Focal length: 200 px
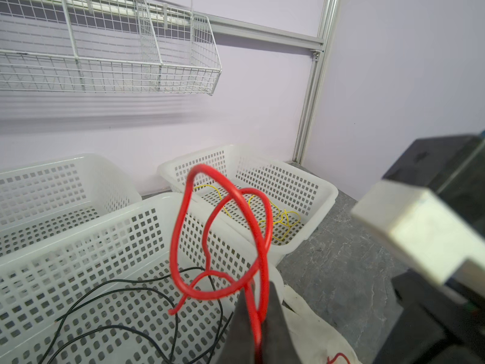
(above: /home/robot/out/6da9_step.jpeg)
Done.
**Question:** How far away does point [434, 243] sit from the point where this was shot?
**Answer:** 6.6 cm

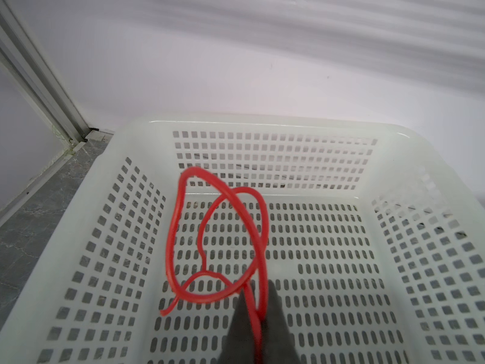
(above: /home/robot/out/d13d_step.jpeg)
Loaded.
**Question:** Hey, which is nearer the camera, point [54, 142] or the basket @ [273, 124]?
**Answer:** the basket @ [273, 124]

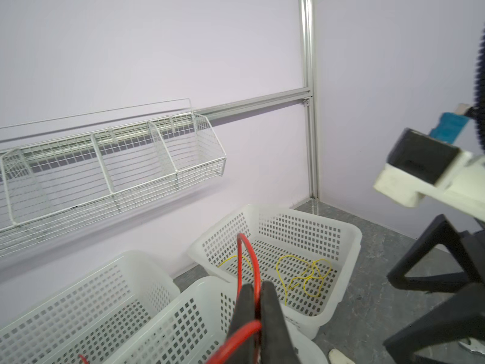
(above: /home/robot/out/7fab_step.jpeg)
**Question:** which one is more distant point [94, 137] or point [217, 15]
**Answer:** point [217, 15]

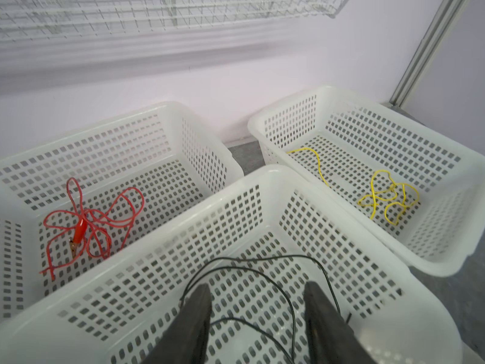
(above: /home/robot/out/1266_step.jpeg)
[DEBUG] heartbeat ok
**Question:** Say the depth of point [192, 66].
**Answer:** 38.8 cm

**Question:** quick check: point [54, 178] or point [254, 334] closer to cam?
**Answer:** point [254, 334]

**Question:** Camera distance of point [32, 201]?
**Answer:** 36.6 cm

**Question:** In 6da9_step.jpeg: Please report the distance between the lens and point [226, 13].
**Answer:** 48.9 cm

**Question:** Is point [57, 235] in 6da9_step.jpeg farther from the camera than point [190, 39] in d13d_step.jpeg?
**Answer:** yes

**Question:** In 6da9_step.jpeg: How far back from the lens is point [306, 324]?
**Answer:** 30.9 cm

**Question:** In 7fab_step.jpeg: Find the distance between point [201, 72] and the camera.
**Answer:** 53.0 cm

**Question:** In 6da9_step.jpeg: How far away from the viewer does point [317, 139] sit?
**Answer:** 76.7 cm

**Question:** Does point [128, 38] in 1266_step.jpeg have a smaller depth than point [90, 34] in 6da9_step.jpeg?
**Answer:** yes

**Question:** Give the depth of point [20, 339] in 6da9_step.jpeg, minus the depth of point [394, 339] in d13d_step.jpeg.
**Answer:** 6.5 cm

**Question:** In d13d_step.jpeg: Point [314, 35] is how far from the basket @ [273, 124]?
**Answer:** 8.9 cm

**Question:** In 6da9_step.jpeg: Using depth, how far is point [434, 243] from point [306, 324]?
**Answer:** 30.5 cm

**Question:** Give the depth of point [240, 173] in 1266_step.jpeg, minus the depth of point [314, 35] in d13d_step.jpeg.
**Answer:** 10.3 cm

